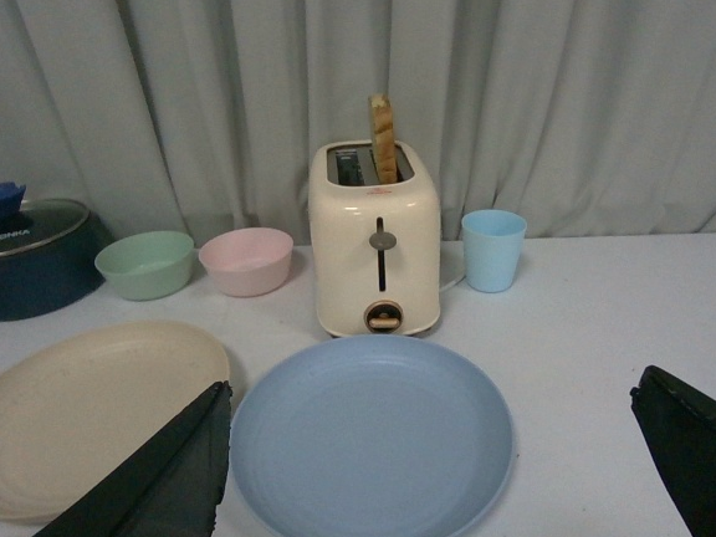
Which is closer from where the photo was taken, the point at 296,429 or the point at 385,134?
the point at 296,429

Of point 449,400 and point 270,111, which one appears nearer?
point 449,400

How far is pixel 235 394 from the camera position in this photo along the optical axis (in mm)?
479

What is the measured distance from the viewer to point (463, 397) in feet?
1.448

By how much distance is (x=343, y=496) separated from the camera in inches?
14.56

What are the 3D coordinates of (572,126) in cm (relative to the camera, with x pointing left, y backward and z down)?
(-27.6, -62.7, -18.3)

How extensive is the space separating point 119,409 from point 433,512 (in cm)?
29.9

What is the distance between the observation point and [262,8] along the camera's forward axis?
55.0 cm

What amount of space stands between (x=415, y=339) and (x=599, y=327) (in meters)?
0.221

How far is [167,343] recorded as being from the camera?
52.6cm

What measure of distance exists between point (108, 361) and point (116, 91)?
321 millimetres

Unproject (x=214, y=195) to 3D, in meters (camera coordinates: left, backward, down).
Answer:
(0.197, -0.687, -0.100)

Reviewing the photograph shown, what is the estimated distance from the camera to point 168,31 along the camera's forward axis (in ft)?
1.897

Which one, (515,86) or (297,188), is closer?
(515,86)

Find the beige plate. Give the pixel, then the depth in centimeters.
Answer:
[88, 409], 46.3 centimeters

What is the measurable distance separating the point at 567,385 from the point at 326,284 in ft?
0.838

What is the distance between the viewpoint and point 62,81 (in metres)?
0.589

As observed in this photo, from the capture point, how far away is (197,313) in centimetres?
60.2

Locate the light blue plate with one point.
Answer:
(371, 441)
